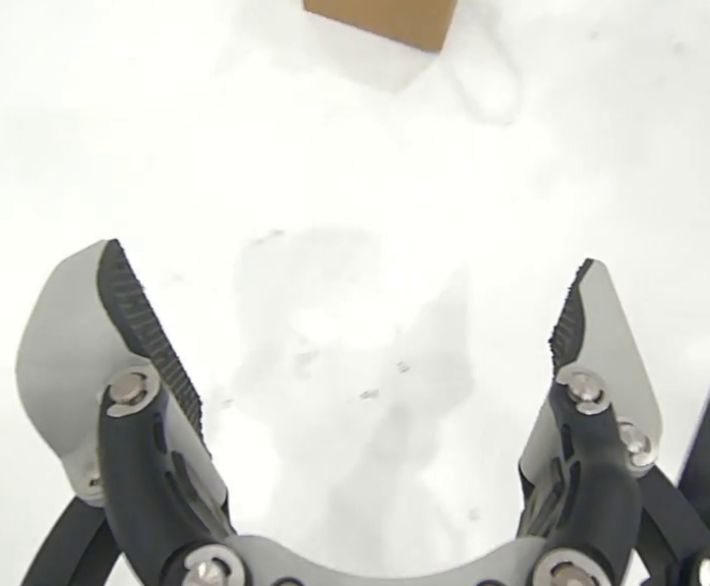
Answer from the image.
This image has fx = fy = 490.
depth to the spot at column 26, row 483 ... 0.23 metres
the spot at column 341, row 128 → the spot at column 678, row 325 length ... 0.21 metres
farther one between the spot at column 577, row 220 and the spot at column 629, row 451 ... the spot at column 577, row 220
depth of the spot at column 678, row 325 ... 0.25 metres
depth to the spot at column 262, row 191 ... 0.25 metres
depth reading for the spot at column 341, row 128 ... 0.25 metres
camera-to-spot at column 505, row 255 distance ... 0.25 metres
